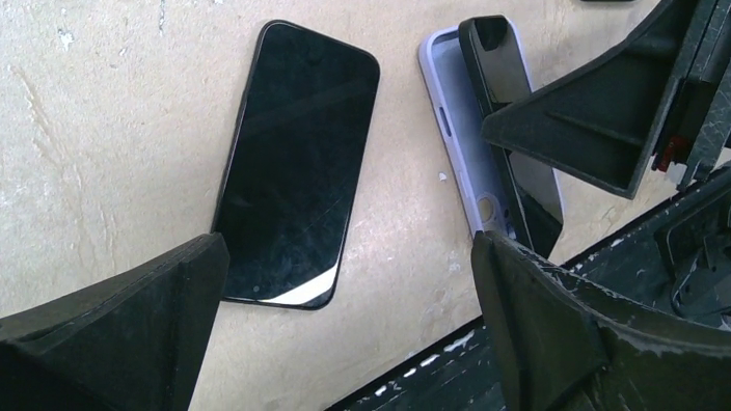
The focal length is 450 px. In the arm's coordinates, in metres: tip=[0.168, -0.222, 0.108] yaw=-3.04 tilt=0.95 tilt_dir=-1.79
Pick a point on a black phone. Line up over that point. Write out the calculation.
Black phone: at (289, 182)
Where the gripper would land: (287, 222)
Gap right in the image ~ 0.001 m
Gap up in the image ~ 0.021 m
Image right, in the arm's axes = (cos(yaw), sin(yaw)) = (cos(-3.04), sin(-3.04)) = (-0.995, -0.101)
Image up, in the arm's axes = (-sin(yaw), cos(yaw)) = (0.101, -0.995)
Move = gap right * image right + gap up * image up = 0.001 * (-0.995, -0.101) + 0.021 * (0.101, -0.995) = (0.001, -0.021) m
New position = tip + move = (0.168, -0.222) + (0.001, -0.021) = (0.169, -0.243) m
Distance to move = sqrt(0.001**2 + (-0.021)**2) = 0.021 m
Already lined up (within 0.02 m)? 0.021 >= 0.02, so no
